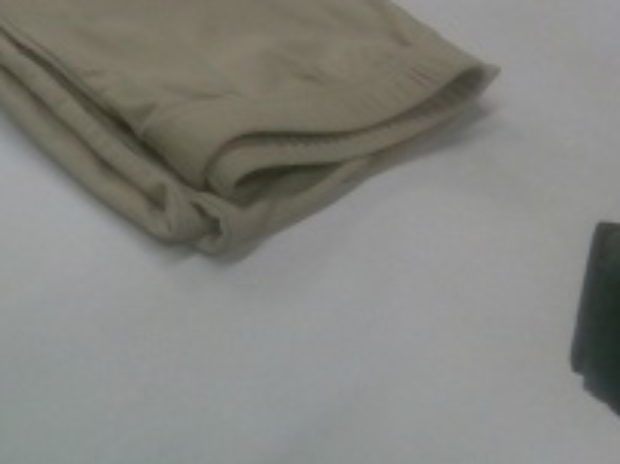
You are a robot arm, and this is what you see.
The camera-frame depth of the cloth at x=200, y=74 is 255 mm.
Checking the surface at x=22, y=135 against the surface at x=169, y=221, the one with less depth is the surface at x=169, y=221.
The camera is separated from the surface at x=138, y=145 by 227 mm.
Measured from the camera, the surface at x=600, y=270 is 94 mm away.
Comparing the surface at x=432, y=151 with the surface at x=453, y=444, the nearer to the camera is the surface at x=453, y=444.
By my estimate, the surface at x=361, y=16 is 310 mm from the camera.
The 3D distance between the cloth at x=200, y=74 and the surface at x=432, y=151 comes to 96 mm.
